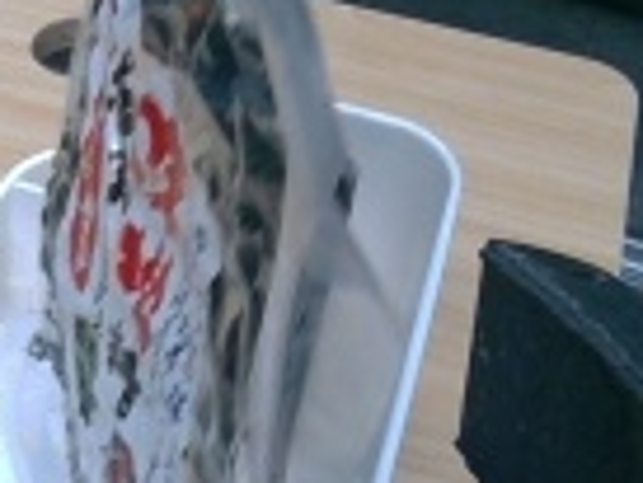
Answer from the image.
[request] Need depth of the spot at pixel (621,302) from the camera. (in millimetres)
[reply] 92 mm.
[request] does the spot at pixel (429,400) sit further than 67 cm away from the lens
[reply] No.
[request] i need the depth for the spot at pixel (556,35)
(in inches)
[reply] 65.5 in.
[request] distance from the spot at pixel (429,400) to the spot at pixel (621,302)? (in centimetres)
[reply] 28.0 cm.
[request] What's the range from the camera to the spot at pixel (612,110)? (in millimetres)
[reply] 490 mm.
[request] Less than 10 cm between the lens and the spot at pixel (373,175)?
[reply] No.
